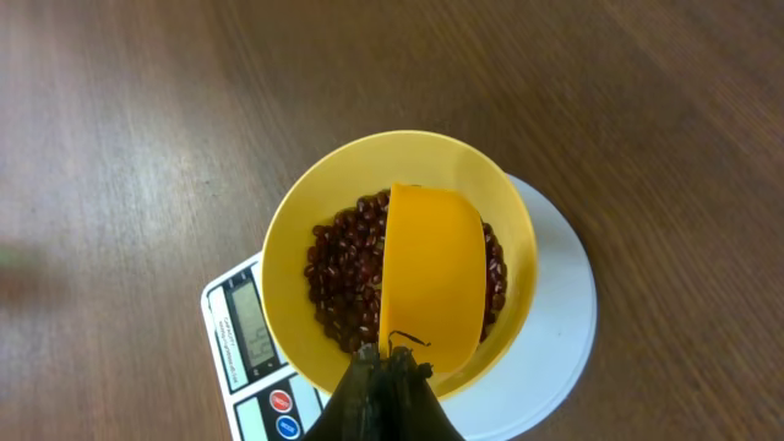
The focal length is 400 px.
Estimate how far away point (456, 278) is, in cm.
11.0
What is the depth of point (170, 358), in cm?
27.1
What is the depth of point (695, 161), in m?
0.230
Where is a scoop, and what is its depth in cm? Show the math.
Pixel: (431, 266)
Opposite edges: (382, 276), (486, 284)
Span in pixels = √((486 − 382)² + (284 − 276)²) = 104 px
Physical span ≈ 3.0 cm
Distance from the camera = focal length × physical span ÷ span in pixels = 400 × 3.0 ÷ 104 = 11.5 cm
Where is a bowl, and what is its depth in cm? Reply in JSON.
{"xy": [288, 239], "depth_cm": 19.4}
